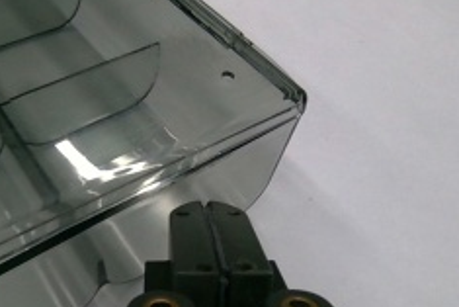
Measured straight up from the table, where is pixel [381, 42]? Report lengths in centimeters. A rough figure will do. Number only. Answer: 0
